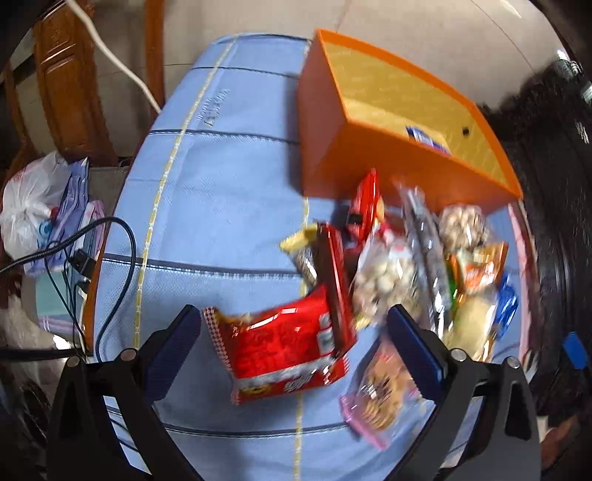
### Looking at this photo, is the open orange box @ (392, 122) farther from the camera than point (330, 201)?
Yes.

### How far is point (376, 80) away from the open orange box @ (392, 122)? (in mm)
83 mm.

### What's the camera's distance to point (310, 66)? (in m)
0.217 m.

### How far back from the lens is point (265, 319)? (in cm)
16.5 cm.

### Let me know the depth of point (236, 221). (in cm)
21.6 cm.

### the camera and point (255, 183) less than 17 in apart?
Yes.

